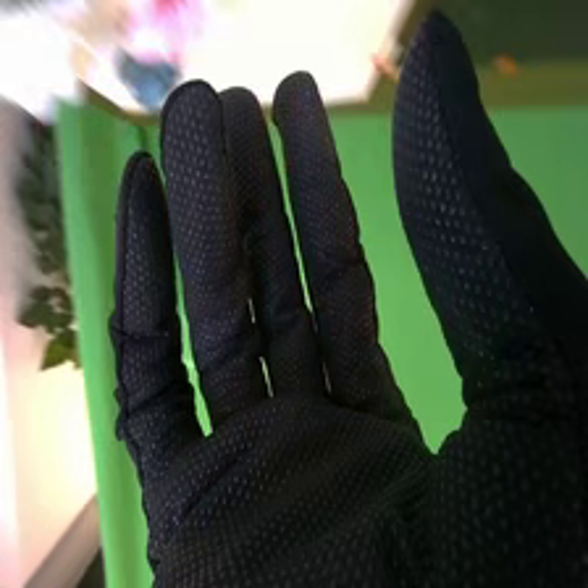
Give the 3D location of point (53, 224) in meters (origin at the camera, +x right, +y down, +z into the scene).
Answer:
(-1.818, -0.284, 2.198)

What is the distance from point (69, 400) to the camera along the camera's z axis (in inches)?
94.94

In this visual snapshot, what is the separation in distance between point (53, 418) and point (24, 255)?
0.726 m

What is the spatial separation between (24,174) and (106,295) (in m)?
2.013

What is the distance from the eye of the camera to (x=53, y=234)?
2201mm

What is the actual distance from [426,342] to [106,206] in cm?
85.0

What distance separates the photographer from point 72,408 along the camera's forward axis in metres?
2.433

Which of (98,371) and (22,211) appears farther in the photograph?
(22,211)

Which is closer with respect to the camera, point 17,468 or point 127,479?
point 127,479

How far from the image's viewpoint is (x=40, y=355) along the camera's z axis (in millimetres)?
2173

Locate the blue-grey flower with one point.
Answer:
[148,80]

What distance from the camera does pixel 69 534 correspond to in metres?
2.446

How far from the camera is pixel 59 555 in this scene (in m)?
2.365

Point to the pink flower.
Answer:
[164, 24]

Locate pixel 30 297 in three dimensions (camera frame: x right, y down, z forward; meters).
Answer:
(-1.912, 0.025, 2.108)

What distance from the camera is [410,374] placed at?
73.7cm

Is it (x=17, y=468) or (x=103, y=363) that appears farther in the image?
(x=17, y=468)

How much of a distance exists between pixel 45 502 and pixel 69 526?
295 mm

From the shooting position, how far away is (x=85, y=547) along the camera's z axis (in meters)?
2.561
